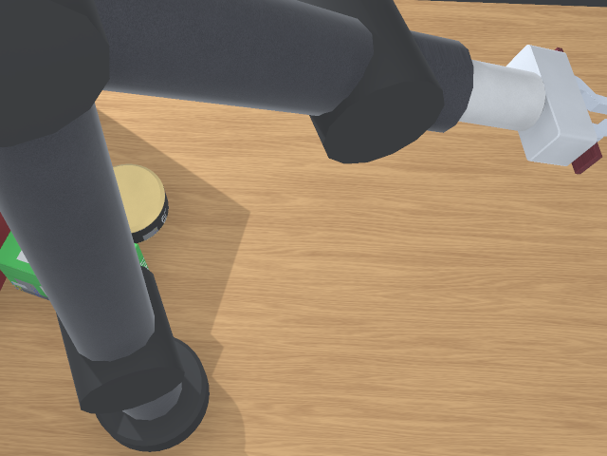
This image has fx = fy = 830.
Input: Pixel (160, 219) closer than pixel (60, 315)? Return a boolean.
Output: false
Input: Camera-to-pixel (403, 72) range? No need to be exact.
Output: 19 inches
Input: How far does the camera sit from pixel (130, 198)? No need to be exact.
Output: 34 inches
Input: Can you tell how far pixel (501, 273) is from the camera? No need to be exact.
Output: 34 inches
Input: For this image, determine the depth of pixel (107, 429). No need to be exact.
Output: 30 inches
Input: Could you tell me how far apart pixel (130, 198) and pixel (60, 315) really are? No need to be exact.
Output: 13 inches
